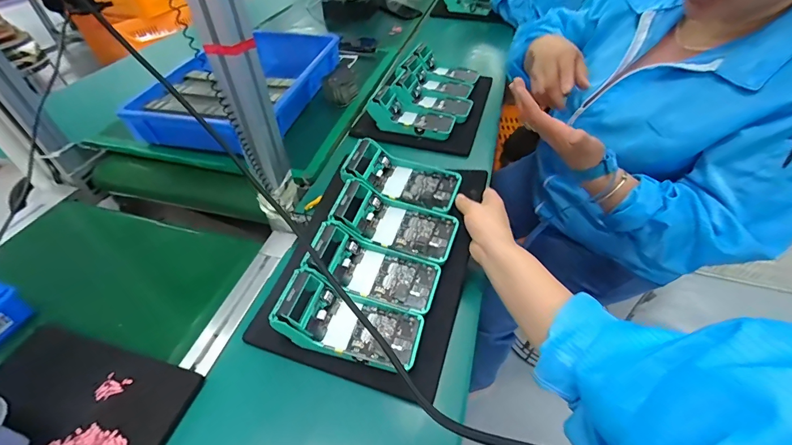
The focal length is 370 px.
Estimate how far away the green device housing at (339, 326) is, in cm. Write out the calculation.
Edge pixels: (279, 296), (416, 356)
Actual span ≈ 18.5 cm
Span in the image = √((416 - 279)² + (356 - 296)²) = 150 px
Depth = focal length · actual span / span in the image = 370 · 18.5 / 150 = 45.6 cm
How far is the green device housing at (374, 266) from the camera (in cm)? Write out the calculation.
Edge pixels: (311, 243), (432, 296)
Actual span ≈ 17.6 cm
Span in the image = √((432 - 311)² + (296 - 243)²) = 132 px
Depth = focal length · actual span / span in the image = 370 · 17.6 / 132 = 49.3 cm
